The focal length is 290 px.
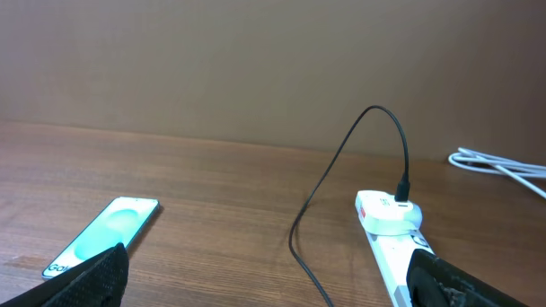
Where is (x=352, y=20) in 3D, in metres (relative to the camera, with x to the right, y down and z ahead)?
(0.143, -0.240, 0.525)

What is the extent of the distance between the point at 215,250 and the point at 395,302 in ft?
0.666

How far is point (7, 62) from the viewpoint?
0.627 m

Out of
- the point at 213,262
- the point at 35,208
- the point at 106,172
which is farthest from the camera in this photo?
the point at 106,172

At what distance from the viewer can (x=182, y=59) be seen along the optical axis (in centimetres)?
58.7

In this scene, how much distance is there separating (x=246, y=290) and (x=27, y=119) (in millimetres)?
718

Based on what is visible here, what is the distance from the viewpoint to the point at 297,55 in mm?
561

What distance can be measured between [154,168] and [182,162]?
50 mm

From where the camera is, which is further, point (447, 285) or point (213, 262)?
point (213, 262)

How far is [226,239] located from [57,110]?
0.575 m

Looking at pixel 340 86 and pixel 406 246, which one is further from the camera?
pixel 340 86

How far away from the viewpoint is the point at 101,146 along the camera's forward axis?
1.939ft

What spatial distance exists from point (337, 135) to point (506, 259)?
347 millimetres

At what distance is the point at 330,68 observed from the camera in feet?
1.856

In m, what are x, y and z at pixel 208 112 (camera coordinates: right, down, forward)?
(-0.139, -0.089, 0.631)

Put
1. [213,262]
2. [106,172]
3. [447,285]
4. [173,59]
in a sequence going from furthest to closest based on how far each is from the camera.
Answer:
[173,59]
[106,172]
[213,262]
[447,285]

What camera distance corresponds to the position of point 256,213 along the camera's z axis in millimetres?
421

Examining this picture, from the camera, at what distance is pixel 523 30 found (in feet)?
1.666

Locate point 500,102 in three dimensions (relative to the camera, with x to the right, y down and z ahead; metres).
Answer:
(0.437, -0.097, 0.561)

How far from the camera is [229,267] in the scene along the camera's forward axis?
328 millimetres

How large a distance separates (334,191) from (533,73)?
42.9cm

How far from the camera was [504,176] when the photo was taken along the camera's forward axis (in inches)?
22.53

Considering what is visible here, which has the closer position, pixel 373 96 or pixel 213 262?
pixel 213 262
